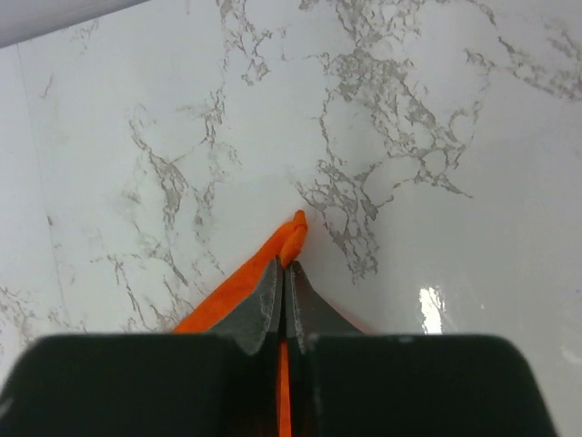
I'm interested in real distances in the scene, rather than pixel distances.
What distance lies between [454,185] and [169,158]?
0.123 meters

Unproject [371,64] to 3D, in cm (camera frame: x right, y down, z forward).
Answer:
(3.3, -6.3, 14.3)

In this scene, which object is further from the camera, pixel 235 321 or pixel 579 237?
pixel 579 237

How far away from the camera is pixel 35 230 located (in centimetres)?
18.2

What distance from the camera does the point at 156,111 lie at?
164 millimetres

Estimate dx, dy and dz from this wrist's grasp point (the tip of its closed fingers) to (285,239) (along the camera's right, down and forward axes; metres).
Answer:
(0.000, -0.012, 0.002)

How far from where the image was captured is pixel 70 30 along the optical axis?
17.2 cm

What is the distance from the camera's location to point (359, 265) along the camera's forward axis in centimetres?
14.8

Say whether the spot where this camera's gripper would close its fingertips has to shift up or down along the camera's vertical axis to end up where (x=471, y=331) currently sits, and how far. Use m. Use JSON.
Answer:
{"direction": "down", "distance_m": 0.024}

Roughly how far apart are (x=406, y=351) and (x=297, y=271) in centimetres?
9.7

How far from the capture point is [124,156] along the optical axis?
16.9 cm

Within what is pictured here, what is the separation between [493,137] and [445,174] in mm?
22

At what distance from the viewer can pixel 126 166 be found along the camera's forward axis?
0.554 ft

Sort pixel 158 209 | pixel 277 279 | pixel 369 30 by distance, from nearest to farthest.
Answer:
pixel 277 279, pixel 369 30, pixel 158 209

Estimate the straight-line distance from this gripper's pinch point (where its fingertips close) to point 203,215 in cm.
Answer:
4.5

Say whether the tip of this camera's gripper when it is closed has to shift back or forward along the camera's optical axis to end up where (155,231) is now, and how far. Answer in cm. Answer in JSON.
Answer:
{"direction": "forward", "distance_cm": 1.8}

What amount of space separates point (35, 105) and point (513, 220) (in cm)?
22.6

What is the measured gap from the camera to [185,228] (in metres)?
0.164

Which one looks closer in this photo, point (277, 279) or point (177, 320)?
point (277, 279)

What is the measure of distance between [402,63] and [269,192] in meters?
0.075

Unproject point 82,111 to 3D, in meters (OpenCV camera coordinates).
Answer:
(-0.101, -0.053, 0.172)

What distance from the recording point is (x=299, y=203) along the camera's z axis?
0.152 m

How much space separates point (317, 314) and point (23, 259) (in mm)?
175

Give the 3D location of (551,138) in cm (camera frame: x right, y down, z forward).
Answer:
(9.7, -3.0, 13.1)

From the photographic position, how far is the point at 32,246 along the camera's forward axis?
183 mm

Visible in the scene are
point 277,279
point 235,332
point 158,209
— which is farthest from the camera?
point 158,209

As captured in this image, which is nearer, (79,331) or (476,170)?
(476,170)
